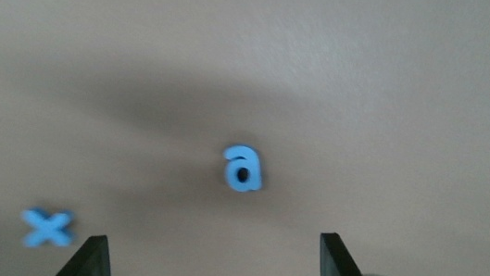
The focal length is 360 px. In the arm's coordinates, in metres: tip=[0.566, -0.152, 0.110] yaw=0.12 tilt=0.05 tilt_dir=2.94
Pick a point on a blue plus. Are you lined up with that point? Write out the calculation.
Blue plus: pixel (50, 227)
Going straight down, the gripper lands at: (229, 178)
Error right in the picture ~ -0.137 m
Error up in the picture ~ -0.039 m
Picture right, in the arm's axes = (cos(yaw), sin(yaw)) = (cos(0.12), sin(0.12)) = (0.993, 0.120)
Picture up, in the arm's axes = (-sin(yaw), cos(yaw)) = (-0.120, 0.993)
Move = error right * picture right + error up * picture up = -0.137 * (0.993, 0.120) + (-0.039) * (-0.120, 0.993) = (-0.131, -0.055) m
Target = tip + move = (0.566, -0.152) + (-0.131, -0.055) = (0.435, -0.207) m
Distance to move = sqrt((-0.131)**2 + (-0.055)**2) = 0.142 m
Lined up (within 0.02 m)? 0.142 >= 0.02, so no
